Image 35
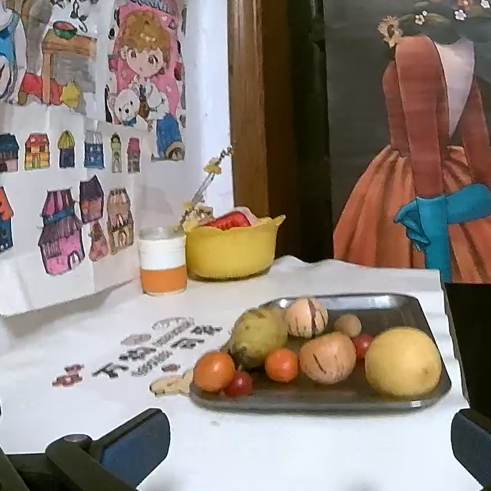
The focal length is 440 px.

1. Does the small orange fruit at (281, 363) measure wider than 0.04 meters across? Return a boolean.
false
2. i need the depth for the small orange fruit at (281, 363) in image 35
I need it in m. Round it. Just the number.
0.36
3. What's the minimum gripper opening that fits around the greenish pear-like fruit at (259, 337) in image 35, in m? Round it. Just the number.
0.06
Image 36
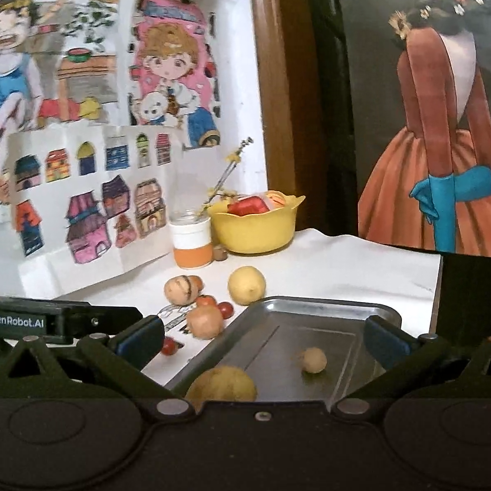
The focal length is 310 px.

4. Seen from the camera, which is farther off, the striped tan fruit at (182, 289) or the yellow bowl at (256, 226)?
yellow bowl
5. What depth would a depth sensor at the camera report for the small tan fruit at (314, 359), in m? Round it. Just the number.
0.29
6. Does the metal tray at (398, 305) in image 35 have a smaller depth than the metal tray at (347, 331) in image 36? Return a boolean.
false
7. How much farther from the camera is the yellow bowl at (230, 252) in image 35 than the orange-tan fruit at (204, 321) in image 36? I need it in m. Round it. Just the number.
0.38
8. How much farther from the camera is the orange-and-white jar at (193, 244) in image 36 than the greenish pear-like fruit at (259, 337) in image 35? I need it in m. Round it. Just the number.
0.20
